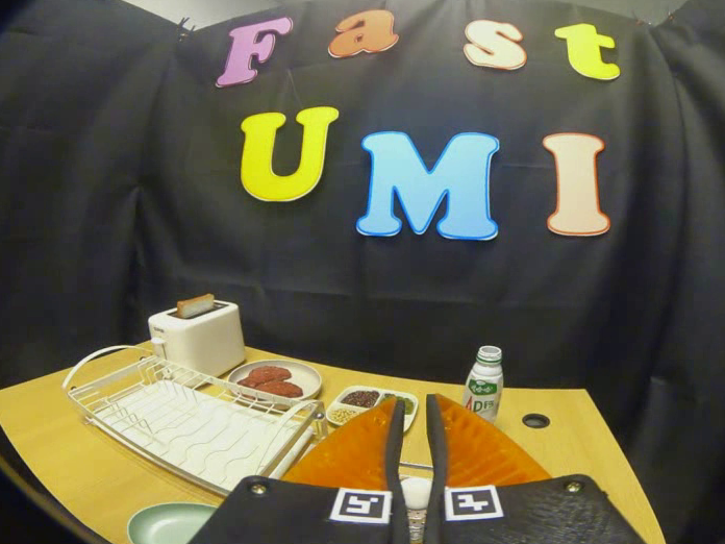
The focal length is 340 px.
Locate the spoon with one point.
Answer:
(417, 493)

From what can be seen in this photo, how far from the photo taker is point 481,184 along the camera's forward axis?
74.5 centimetres

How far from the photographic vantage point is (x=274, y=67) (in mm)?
867

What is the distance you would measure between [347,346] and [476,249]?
43.8 cm

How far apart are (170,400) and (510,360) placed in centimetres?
77.9

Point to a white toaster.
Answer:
(197, 336)

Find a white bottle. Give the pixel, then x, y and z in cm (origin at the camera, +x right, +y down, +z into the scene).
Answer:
(484, 384), at (17.3, 19.1, 45.2)

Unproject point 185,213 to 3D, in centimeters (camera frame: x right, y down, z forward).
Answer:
(-56.7, -20.4, 96.5)

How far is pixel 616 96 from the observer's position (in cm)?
59.6

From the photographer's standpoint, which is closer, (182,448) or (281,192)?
(182,448)

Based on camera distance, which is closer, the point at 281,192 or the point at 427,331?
the point at 427,331

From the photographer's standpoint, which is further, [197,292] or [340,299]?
[197,292]

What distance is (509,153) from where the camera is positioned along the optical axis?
0.71m

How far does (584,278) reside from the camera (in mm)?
684

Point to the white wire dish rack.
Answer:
[192,418]

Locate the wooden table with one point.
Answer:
[56, 461]

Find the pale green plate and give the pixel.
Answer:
[167,528]

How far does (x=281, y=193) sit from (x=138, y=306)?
0.75 metres

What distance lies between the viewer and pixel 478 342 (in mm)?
784

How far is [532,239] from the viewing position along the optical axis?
722mm

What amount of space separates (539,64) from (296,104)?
68.8cm

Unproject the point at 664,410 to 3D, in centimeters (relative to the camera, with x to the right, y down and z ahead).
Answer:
(71.1, 40.7, 51.8)

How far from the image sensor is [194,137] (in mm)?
944
